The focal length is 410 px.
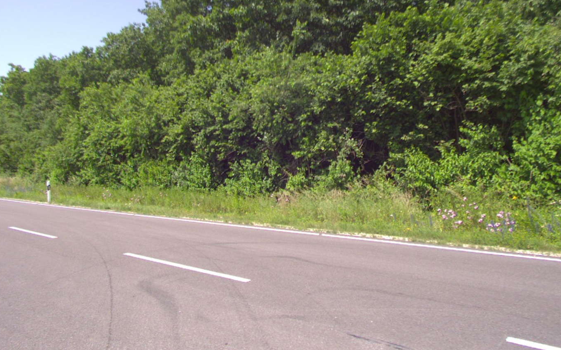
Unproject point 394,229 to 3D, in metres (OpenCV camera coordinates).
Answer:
(2.58, 1.21, 9.56)

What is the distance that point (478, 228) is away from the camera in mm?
9971

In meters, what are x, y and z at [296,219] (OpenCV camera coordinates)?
(0.44, 1.24, 11.91)

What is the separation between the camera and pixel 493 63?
12028mm

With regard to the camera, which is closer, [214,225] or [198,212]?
[214,225]

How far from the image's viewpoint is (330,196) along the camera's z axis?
42.2 feet

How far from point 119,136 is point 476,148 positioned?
1863cm

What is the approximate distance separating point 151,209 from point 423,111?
10.4 metres

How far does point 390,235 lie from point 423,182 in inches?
146

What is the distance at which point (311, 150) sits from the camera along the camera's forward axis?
1546cm

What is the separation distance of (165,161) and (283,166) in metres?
7.16

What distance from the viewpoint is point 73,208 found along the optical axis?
1743 cm

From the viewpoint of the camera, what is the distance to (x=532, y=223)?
9.19m

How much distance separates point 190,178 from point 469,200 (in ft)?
42.5

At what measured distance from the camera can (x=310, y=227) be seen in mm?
10970

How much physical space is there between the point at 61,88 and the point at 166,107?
44.2 metres

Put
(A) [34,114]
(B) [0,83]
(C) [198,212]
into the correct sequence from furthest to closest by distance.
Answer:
1. (B) [0,83]
2. (A) [34,114]
3. (C) [198,212]

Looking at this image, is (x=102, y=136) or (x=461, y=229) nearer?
(x=461, y=229)

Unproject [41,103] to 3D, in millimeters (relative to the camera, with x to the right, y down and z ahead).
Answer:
(-29248, -8504, 48385)

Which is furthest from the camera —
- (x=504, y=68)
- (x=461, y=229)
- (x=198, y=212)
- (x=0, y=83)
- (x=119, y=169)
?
(x=0, y=83)

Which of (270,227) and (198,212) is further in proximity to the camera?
(198,212)

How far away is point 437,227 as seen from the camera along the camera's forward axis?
9.25 metres

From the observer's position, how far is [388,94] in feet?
43.6
